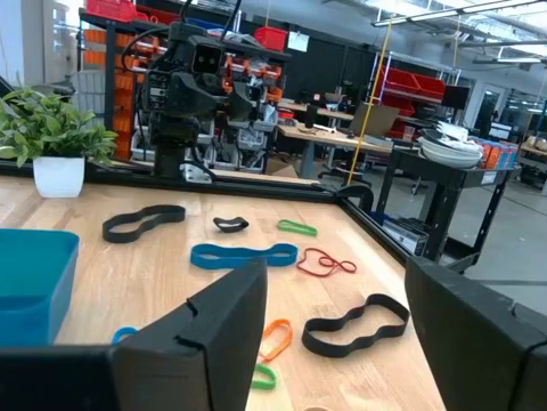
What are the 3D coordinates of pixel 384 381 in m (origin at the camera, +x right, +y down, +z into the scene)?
(0.101, 0.160, 0.327)

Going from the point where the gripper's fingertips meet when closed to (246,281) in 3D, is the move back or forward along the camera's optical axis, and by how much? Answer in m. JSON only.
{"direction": "back", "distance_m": 0.020}

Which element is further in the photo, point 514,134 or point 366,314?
point 514,134

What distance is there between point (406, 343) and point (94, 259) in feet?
1.204

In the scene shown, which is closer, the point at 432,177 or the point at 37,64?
the point at 432,177

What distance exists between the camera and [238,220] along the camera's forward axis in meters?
0.600

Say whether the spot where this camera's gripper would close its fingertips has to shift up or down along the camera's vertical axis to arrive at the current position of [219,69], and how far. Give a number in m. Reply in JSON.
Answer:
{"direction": "up", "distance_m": 0.228}

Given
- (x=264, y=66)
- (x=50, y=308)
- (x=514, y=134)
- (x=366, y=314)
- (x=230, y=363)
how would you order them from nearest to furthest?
(x=230, y=363)
(x=50, y=308)
(x=366, y=314)
(x=264, y=66)
(x=514, y=134)

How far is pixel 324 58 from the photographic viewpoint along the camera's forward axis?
4.381 m

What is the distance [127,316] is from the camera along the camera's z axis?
14.17 inches

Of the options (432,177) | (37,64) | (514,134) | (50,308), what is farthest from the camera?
(514,134)

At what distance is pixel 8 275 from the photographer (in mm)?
358

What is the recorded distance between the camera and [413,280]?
0.324 ft

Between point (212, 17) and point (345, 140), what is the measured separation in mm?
2092

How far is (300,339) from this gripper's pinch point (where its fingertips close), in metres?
0.283

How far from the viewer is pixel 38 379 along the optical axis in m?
0.038

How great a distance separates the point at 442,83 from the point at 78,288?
15.882 feet

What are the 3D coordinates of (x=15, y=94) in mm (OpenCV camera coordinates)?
(-358, -154, 538)

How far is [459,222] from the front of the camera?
3062mm

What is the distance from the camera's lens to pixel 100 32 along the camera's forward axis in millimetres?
2298

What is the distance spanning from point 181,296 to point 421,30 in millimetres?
5406

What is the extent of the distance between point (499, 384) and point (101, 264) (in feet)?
1.466

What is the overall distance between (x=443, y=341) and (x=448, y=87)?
16.133 ft

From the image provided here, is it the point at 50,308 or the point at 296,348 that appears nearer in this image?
the point at 50,308

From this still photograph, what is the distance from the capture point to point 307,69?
435.5cm

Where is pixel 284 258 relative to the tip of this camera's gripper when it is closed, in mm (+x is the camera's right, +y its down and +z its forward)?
(-3, 53, 398)

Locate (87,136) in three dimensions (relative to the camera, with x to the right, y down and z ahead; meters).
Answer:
(-0.277, -0.103, 0.570)
